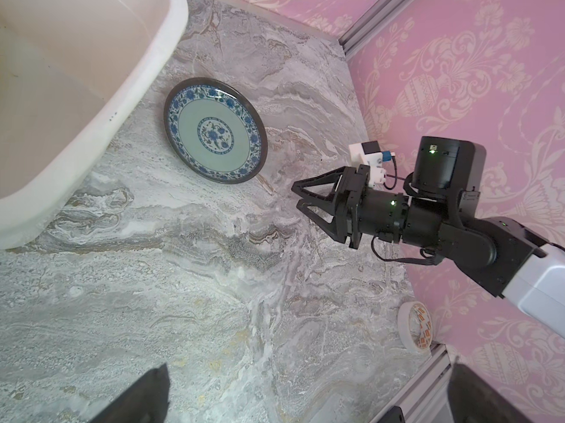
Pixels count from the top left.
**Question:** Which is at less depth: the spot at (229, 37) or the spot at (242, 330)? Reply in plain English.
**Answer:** Pretty sure it's the spot at (242, 330).

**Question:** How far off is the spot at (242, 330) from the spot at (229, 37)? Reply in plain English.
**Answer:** Around 44 centimeters.

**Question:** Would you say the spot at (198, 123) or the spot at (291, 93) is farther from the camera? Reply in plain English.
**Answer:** That's the spot at (291, 93).

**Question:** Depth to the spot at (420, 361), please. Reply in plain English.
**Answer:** 57 centimeters from the camera.

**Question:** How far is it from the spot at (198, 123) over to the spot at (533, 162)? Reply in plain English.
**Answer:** Estimated: 57 centimeters.

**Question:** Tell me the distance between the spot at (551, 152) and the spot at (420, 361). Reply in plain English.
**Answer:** Estimated: 44 centimeters.

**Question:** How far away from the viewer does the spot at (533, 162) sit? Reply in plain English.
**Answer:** It's roughly 48 centimeters from the lens.

